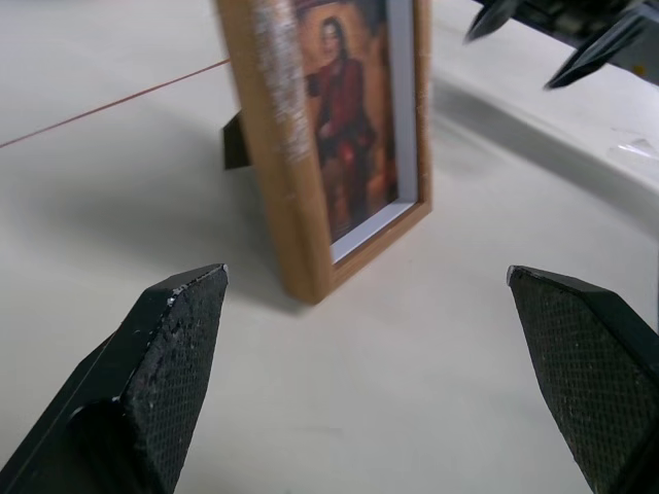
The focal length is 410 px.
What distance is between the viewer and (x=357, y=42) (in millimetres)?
207

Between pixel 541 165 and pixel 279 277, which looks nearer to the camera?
pixel 279 277

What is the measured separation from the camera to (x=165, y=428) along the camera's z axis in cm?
6.5

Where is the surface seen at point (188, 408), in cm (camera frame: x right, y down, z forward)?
(-2.6, 3.0, 7.5)

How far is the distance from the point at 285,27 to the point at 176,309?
0.127 m

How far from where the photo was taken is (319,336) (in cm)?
19.6

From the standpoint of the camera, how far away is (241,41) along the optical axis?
15.3 centimetres

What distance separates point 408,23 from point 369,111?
0.168 ft

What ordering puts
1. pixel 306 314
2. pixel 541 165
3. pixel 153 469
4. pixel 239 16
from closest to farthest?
pixel 153 469 < pixel 239 16 < pixel 306 314 < pixel 541 165

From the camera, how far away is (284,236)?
19.0 cm

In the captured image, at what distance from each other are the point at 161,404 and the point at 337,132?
17.2cm

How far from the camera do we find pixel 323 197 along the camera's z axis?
0.631 feet

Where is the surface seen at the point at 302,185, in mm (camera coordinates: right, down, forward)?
(-12, -27, 177)

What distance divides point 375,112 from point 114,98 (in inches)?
7.25

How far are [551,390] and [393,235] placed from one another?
0.167 metres

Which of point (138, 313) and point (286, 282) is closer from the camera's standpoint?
point (138, 313)

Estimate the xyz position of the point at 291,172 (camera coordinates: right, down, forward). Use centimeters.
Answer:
(-1.6, -3.2, 17.3)

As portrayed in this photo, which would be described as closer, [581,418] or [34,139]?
[581,418]

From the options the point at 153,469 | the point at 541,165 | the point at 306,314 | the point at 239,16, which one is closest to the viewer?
the point at 153,469

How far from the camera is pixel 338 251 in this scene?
0.216 metres

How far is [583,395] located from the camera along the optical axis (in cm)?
7.2

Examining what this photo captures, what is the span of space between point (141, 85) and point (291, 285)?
0.662 ft

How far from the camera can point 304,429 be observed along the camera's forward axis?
15.4cm
